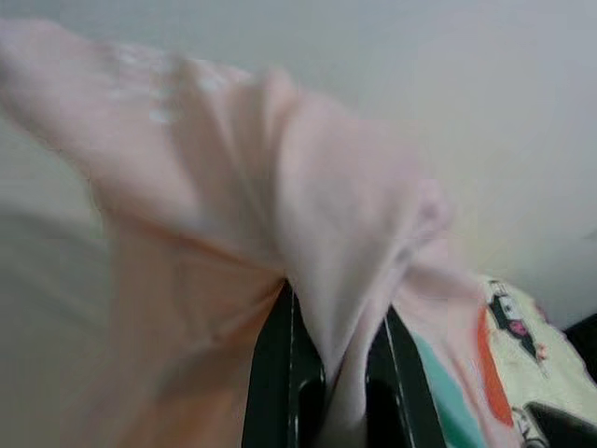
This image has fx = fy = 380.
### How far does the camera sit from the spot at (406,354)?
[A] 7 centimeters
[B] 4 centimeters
A

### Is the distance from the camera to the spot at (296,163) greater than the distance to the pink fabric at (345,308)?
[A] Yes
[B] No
A

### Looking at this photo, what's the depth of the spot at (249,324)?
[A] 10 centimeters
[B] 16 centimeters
A

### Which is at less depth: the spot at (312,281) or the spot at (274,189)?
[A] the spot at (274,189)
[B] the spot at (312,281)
B

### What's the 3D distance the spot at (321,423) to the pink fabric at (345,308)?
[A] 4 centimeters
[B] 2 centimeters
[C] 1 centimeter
B

